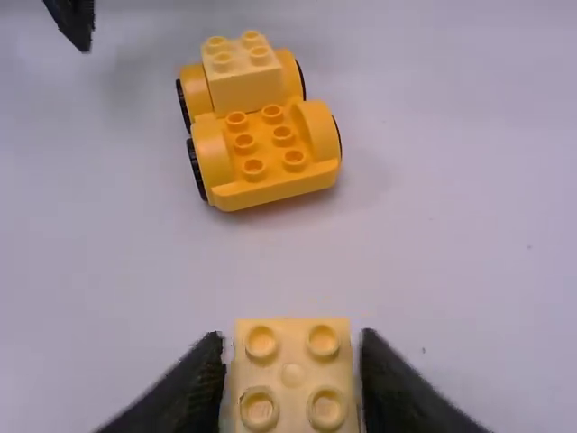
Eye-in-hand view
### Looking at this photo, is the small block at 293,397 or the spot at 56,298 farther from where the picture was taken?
The spot at 56,298

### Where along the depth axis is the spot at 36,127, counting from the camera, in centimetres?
About 20.1 cm

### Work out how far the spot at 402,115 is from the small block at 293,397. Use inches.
About 6.3 in

